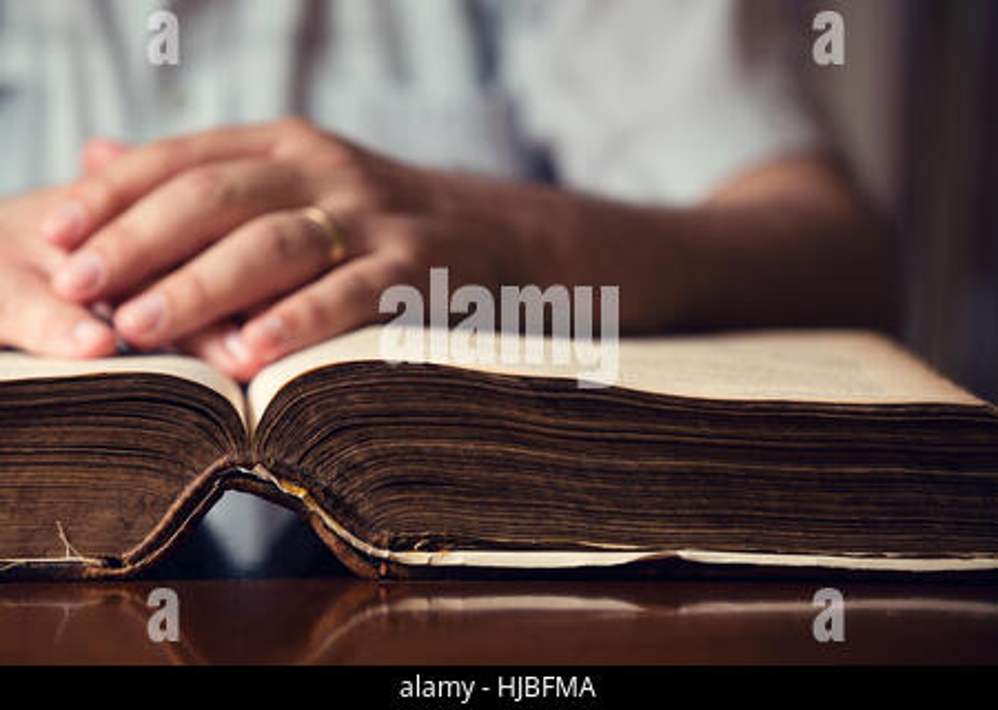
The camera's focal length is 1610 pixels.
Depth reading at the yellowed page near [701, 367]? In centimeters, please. 41.6 centimeters
